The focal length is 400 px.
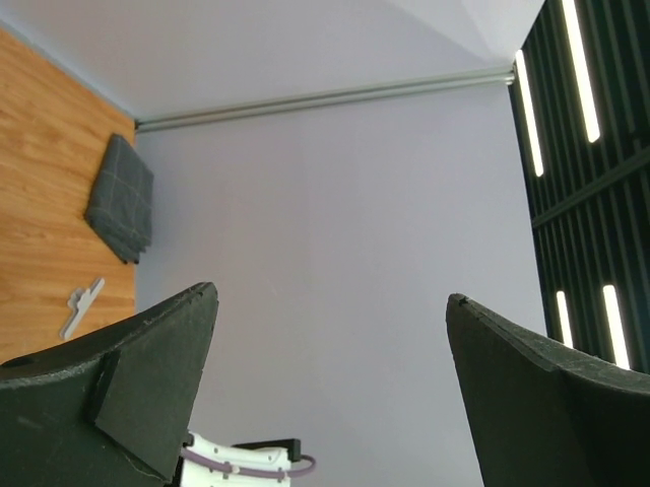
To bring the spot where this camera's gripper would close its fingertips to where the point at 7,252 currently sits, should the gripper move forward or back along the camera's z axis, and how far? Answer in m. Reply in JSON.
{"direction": "forward", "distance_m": 0.472}

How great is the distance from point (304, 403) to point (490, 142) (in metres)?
0.75

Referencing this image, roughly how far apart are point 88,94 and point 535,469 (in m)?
1.02

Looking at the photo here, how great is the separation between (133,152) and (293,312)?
546mm

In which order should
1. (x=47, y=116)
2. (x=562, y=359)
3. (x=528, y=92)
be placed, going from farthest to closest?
(x=528, y=92)
(x=47, y=116)
(x=562, y=359)

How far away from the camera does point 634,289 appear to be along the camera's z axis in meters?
2.34

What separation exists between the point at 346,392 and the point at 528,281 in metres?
0.48

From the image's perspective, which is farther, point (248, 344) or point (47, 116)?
point (248, 344)

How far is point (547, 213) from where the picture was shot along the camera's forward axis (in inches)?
124.43

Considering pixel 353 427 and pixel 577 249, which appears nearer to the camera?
pixel 353 427

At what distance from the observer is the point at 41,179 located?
0.70m

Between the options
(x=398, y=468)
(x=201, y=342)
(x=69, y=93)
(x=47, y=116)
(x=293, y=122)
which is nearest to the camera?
(x=201, y=342)

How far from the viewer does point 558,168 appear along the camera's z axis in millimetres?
2957

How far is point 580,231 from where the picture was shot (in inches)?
109.59

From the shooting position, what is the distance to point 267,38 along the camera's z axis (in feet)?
2.53

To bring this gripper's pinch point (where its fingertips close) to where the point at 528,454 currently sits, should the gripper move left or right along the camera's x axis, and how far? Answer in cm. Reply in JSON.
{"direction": "right", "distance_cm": 4.3}

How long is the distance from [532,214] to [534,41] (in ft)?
4.52

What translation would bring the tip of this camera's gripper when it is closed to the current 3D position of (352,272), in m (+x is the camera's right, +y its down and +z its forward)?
(0.052, 0.041, 0.786)

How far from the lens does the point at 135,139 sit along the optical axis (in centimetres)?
104.8

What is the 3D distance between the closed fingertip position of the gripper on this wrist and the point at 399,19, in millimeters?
767

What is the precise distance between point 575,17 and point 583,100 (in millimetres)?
541

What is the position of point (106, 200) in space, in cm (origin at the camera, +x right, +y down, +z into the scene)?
(-47.8, -9.9, 83.5)

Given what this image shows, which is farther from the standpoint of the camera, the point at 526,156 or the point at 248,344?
the point at 526,156

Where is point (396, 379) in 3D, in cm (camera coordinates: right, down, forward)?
(14.7, 29.8, 88.8)

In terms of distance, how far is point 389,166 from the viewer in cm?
95.5

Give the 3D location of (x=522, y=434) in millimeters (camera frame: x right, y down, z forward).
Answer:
(42, 42, 87)

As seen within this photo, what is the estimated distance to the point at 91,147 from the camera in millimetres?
837
